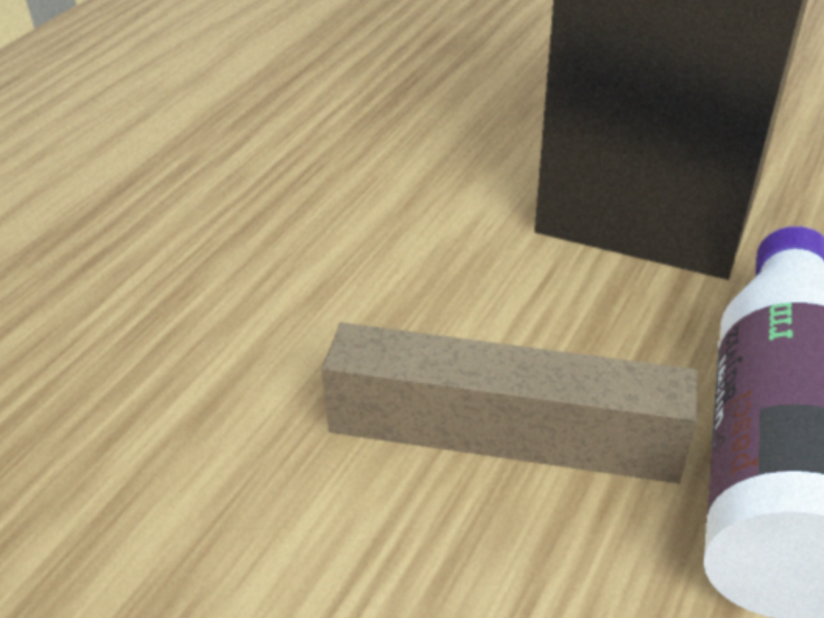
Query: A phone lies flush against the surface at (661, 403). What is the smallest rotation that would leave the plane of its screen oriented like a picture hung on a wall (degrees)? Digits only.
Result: 89
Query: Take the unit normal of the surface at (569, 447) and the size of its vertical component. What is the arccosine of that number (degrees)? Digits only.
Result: 90
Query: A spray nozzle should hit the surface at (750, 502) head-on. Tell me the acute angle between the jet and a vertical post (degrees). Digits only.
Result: 43
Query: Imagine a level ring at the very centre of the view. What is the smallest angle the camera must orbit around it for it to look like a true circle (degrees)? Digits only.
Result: 49
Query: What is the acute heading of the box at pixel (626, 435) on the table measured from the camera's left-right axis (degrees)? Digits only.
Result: 12
